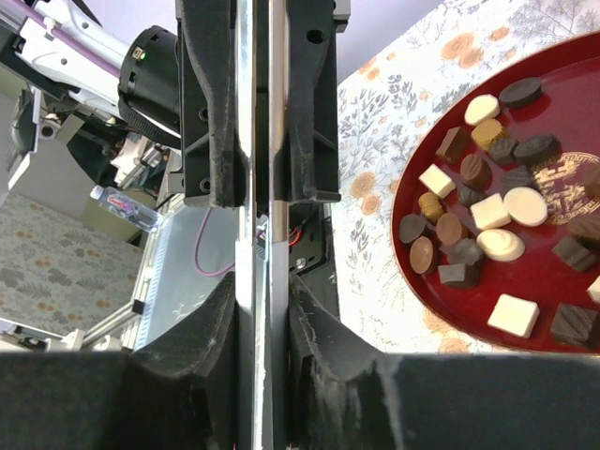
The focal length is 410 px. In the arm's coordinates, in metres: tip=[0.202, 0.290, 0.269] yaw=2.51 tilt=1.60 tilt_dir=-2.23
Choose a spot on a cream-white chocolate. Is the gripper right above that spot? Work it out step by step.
Cream-white chocolate: at (515, 314)
Going straight down, the gripper lands at: (523, 429)
Gap right in the picture ≈ 0.030 m
Gap up in the picture ≈ 0.073 m
Picture right, in the arm's axes = (cos(yaw), sin(yaw)) = (cos(2.51), sin(2.51)) = (-0.807, 0.590)
Picture up, in the arm's axes = (-sin(yaw), cos(yaw)) = (-0.590, -0.807)
Move = gap right × picture right + gap up × picture up = 0.030 × (-0.807, 0.590) + 0.073 × (-0.590, -0.807) = (-0.067, -0.041) m
New position = tip + move = (0.202, 0.290) + (-0.067, -0.041) = (0.135, 0.249) m
Length of the move = √((-0.067)² + (-0.041)²) = 0.079 m
Lined up (within 0.02 m)? 0.079 ≥ 0.02, so no
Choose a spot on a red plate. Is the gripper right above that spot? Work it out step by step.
Red plate: at (597, 107)
Going straight down, the gripper lands at: (523, 429)
Gap right in the picture ≈ 0.160 m
Gap up in the picture ≈ 0.231 m
Picture right, in the arm's axes = (cos(yaw), sin(yaw)) = (cos(2.51), sin(2.51)) = (-0.807, 0.590)
Picture up, in the arm's axes = (-sin(yaw), cos(yaw)) = (-0.590, -0.807)
Move = gap right × picture right + gap up × picture up = 0.160 × (-0.807, 0.590) + 0.231 × (-0.590, -0.807) = (-0.265, -0.092) m
New position = tip + move = (0.202, 0.290) + (-0.265, -0.092) = (-0.063, 0.198) m
Length of the move = √((-0.265)² + (-0.092)²) = 0.281 m
Lined up (within 0.02 m)? 0.281 ≥ 0.02, so no
